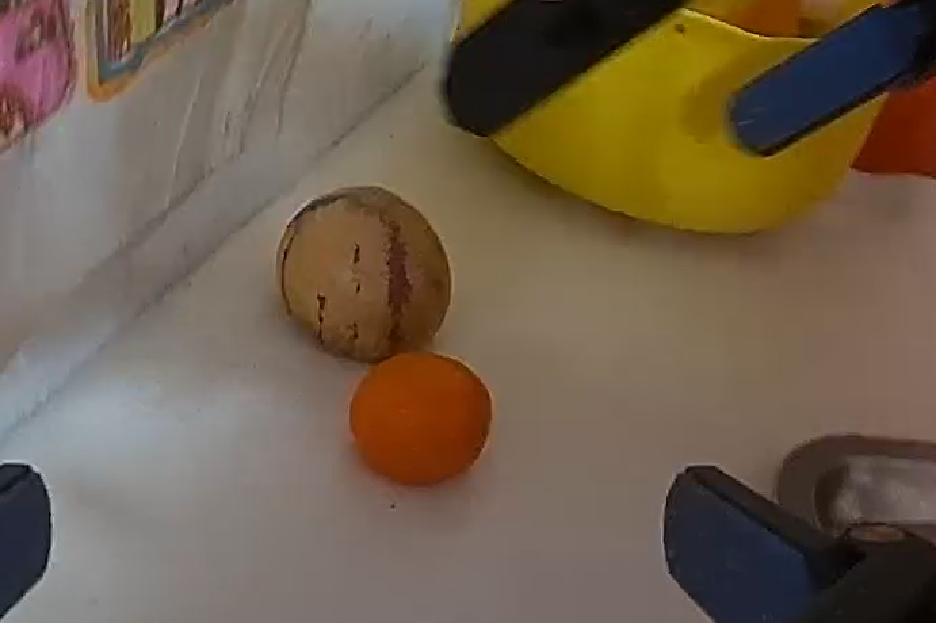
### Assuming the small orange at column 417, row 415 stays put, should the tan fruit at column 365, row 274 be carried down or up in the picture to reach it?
Down.

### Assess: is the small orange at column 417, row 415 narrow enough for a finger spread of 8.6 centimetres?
Yes.

